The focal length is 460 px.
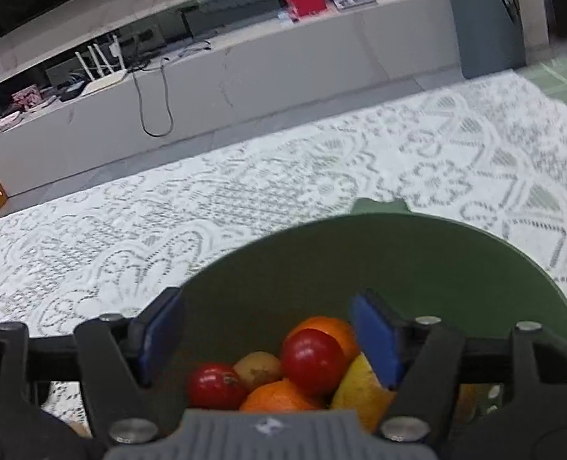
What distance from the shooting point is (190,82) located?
1643mm

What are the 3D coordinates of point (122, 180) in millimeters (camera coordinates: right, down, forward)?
(-212, -63, 580)

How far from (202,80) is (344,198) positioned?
138.9cm

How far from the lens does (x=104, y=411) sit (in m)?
0.063

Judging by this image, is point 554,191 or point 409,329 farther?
point 554,191

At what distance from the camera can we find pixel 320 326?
0.776 feet

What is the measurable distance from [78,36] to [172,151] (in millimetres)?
708

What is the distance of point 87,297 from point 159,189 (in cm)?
17.2

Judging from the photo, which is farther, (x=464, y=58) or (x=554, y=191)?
(x=464, y=58)

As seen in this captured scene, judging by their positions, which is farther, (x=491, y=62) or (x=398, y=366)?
(x=491, y=62)

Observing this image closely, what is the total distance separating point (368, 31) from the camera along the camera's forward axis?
1.540m

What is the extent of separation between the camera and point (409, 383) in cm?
7.3

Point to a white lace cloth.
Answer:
(339, 168)

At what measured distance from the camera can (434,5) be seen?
4.836ft

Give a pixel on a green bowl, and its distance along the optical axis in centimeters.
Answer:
(512, 266), 18.2 centimeters

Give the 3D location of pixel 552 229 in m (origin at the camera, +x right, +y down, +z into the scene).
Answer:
(0.190, 0.003, 0.288)

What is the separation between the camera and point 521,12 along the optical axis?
1.457 m

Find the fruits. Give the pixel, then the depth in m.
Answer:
(296, 374), 0.206 m

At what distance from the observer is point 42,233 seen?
528 mm

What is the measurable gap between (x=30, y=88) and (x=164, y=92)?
80.0cm
